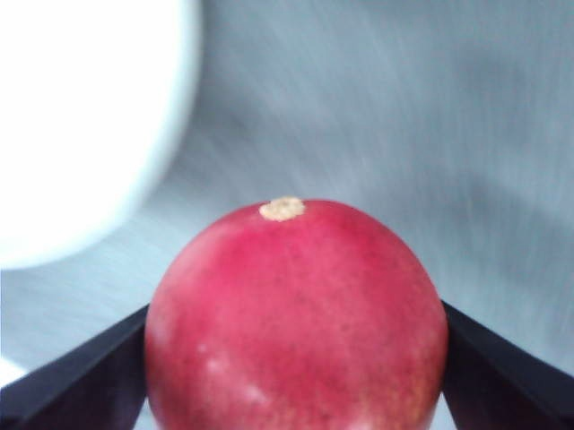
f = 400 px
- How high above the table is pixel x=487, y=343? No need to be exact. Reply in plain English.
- Measured up from the table, pixel x=487, y=343 is at 9 cm.
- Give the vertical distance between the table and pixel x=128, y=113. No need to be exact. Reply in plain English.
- Relative to the table, the height of pixel x=128, y=113 is 0 cm.
